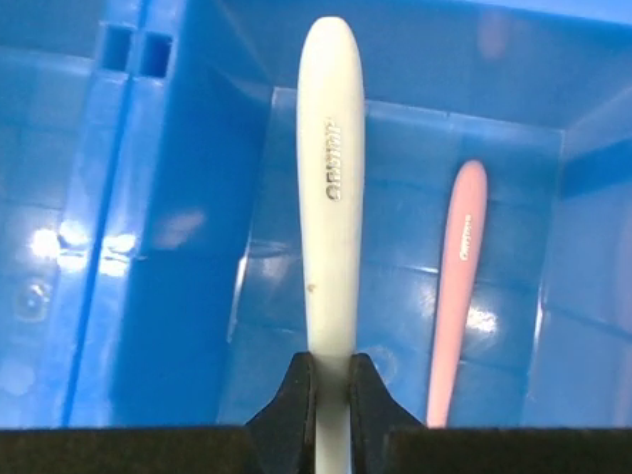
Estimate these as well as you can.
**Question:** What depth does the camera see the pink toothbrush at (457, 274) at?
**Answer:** 24.9 cm

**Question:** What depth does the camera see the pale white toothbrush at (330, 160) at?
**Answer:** 13.3 cm

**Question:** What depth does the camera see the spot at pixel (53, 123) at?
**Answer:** 27.8 cm

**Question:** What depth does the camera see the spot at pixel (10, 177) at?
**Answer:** 27.9 cm

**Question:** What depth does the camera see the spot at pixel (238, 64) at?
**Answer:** 21.1 cm

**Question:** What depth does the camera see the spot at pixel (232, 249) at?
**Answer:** 24.9 cm

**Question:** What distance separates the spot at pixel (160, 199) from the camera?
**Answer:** 16.6 cm

